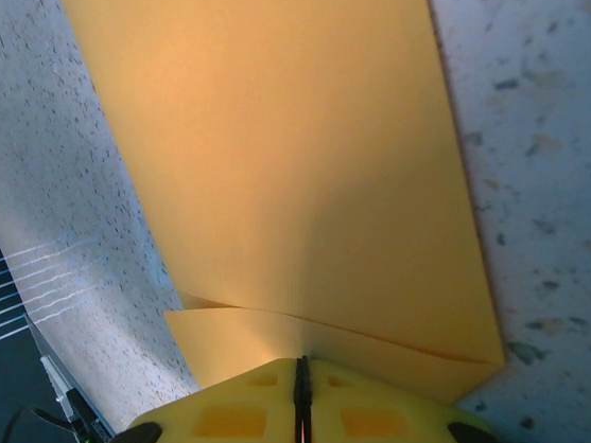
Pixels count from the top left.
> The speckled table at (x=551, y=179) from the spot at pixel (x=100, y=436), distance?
Approx. 0.462 m
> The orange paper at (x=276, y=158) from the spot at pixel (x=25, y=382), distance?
Approx. 0.730 m
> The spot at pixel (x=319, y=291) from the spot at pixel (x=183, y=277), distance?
Approx. 0.061 m
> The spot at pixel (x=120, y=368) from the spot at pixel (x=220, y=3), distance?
Approx. 0.229 m
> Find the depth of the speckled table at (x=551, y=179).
Approx. 0.045 m
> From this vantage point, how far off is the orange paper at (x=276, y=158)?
Approx. 0.078 m
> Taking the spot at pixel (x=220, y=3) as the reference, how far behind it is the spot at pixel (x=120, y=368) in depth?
Approx. 0.169 m
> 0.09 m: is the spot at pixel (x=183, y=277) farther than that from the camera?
Yes
